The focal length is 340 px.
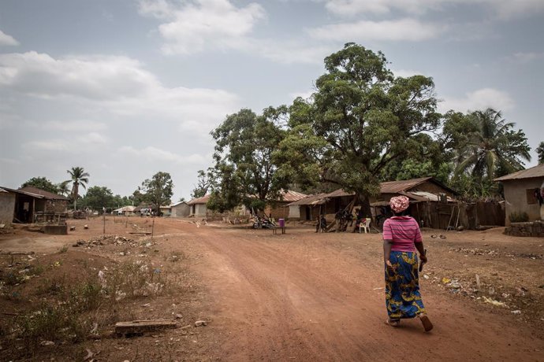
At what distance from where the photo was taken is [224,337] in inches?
177

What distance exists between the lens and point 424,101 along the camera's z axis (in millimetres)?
21594

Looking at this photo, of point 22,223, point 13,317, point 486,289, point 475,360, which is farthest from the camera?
point 22,223

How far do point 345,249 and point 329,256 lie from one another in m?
1.98

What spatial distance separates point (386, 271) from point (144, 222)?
35294 mm

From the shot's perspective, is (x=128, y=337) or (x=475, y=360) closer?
(x=475, y=360)

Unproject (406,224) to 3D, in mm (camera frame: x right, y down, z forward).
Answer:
(1890, 615, 4762)

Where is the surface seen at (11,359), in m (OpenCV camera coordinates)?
(-2.98, 2.04, 3.88)

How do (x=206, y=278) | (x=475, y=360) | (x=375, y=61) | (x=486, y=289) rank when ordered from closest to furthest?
1. (x=475, y=360)
2. (x=486, y=289)
3. (x=206, y=278)
4. (x=375, y=61)

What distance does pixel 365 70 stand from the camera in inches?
907

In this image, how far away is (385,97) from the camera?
2050 centimetres

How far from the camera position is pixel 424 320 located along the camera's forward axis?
4504mm

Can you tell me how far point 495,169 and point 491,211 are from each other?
12.7m

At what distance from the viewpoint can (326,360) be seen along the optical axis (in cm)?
377

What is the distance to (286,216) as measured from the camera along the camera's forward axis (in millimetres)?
44719

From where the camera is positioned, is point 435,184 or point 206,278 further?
point 435,184

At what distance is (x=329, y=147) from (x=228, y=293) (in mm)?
17026

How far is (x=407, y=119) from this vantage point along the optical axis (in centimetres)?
2161

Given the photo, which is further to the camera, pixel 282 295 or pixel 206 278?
pixel 206 278

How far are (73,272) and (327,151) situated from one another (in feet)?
57.5

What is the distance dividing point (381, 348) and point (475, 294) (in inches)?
145

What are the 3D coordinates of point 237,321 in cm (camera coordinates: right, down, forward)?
(-52, 214, 515)

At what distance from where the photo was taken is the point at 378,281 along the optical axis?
7.92 m
